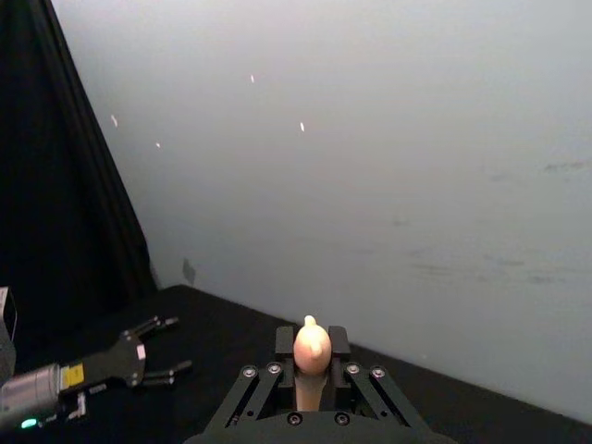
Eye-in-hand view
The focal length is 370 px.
farther one between point (233, 348) and point (233, 25): Point (233, 348)
point (423, 129)–point (188, 251) distance: 654 millimeters
closest to lens, point (298, 273) or point (423, 129): Point (423, 129)
range to point (167, 186): 842 millimeters
camera-to-point (188, 251) distance: 890 millimeters
point (214, 388) depth from viewpoint: 565 millimeters
point-to-point distance point (233, 25)–point (298, 273): 407 millimeters
point (233, 348) / point (167, 186) distance: 406 millimeters
